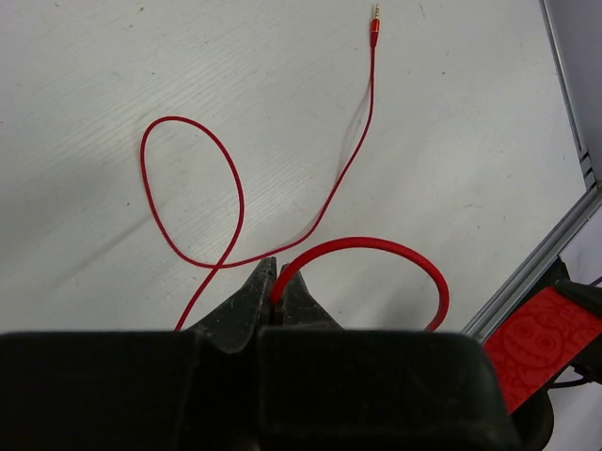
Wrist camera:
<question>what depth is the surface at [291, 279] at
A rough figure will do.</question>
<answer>Roughly 12 centimetres.</answer>
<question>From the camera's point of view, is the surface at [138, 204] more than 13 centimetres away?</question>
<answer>Yes.</answer>
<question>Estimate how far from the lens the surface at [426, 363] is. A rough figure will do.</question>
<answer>Roughly 3 centimetres.</answer>
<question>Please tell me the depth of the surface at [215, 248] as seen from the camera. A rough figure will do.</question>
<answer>Roughly 32 centimetres.</answer>
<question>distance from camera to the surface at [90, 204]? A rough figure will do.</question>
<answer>Roughly 28 centimetres.</answer>
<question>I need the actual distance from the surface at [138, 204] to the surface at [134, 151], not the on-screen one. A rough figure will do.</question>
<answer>Roughly 4 centimetres.</answer>
